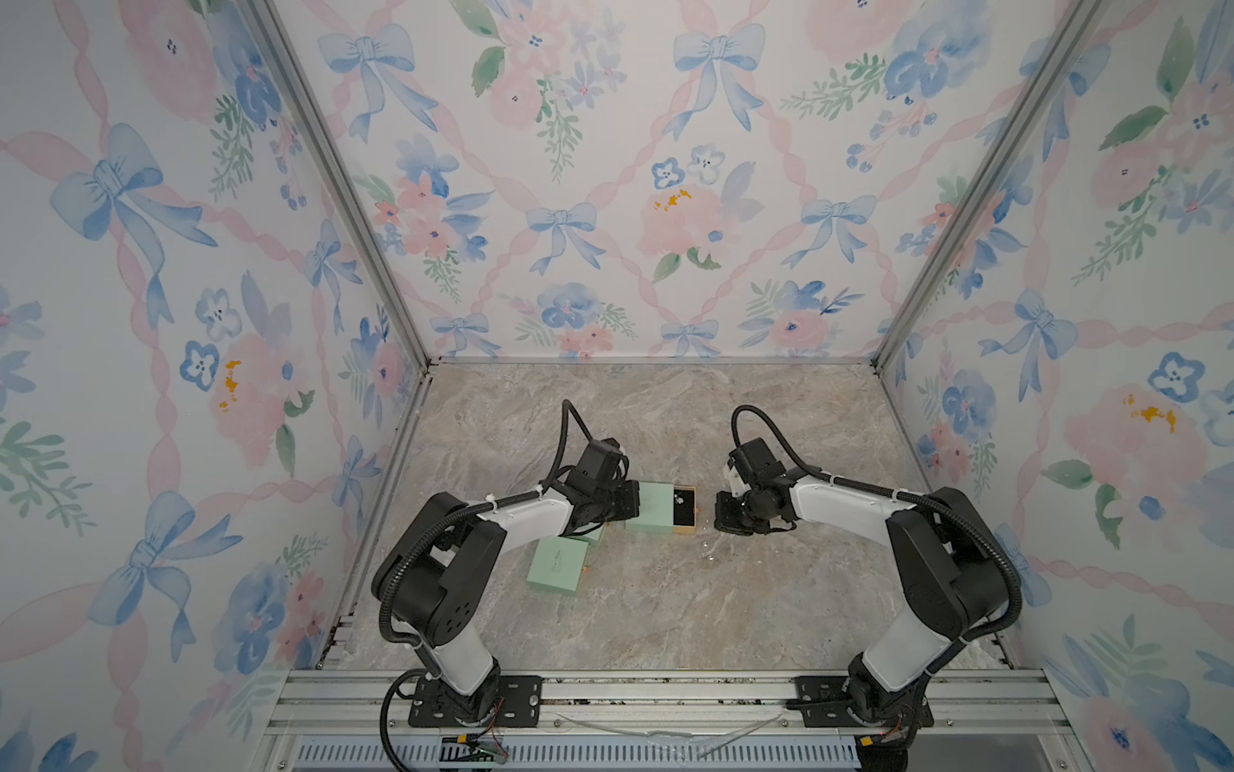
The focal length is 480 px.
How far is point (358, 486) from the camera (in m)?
0.99
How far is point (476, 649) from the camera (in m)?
0.61
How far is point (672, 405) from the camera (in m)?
1.15
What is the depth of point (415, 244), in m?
1.02
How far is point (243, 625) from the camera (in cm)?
69.6
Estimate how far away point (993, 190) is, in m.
0.89
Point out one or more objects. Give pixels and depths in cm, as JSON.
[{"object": "green jewelry box", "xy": [592, 532], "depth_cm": 82.6}, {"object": "small green jewelry box", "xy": [556, 565], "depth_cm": 86.5}, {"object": "green jewelry box", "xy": [656, 516], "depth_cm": 92.7}, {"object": "aluminium base rail", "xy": [590, 722], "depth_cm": 74.7}]
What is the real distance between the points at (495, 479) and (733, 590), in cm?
52.7
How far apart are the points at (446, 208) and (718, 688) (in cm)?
101.0
